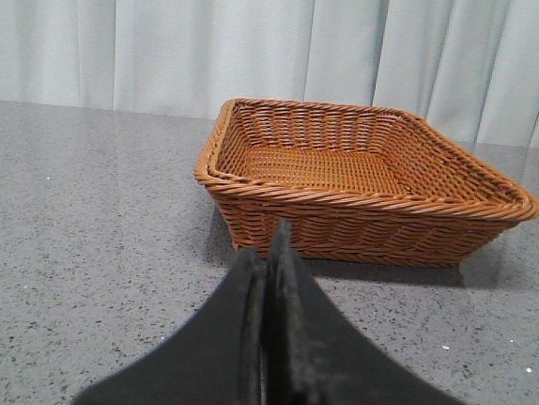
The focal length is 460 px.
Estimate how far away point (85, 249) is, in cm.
33.5
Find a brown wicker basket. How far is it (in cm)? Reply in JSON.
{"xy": [380, 207], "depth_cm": 29.2}
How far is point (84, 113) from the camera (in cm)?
74.5
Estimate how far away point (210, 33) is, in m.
0.740
